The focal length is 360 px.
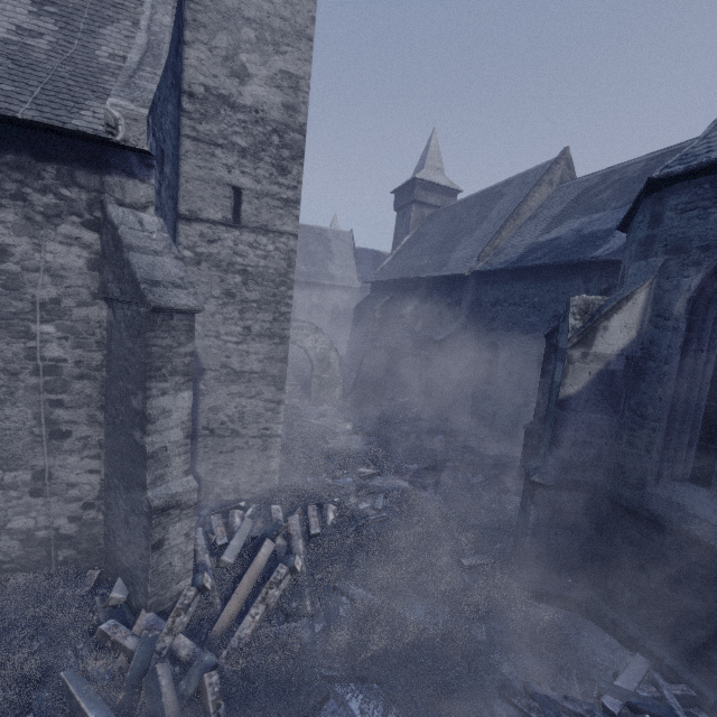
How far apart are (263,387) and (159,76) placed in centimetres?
597

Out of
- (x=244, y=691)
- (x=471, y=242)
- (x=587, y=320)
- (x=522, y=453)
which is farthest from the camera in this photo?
(x=471, y=242)

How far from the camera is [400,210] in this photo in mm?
30641

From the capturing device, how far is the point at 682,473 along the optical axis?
567cm

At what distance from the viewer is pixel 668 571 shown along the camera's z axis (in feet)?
17.7

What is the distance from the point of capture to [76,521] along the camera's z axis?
5.70 meters

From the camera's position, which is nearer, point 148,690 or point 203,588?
point 148,690

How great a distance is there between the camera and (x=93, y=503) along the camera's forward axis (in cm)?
574

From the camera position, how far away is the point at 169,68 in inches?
233

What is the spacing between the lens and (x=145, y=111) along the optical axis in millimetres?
4711

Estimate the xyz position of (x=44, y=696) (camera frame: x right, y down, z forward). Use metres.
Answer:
(-3.69, 3.97, 4.21)

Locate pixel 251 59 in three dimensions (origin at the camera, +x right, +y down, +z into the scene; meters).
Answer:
(-2.23, -6.21, 7.46)

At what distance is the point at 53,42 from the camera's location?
17.4 feet

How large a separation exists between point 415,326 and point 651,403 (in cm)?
1549

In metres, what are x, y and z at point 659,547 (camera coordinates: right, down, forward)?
(4.61, 2.89, 5.49)

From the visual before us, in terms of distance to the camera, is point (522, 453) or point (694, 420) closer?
point (694, 420)

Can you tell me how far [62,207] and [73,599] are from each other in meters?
5.78

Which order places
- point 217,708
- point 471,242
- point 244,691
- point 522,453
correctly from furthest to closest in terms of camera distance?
point 471,242 > point 522,453 > point 244,691 > point 217,708

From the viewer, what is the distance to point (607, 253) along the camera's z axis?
1084 centimetres

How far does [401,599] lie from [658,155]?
16.8 metres

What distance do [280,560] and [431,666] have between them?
2.78 m

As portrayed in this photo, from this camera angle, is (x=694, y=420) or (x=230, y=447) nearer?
(x=694, y=420)

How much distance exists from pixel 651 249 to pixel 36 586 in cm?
1110
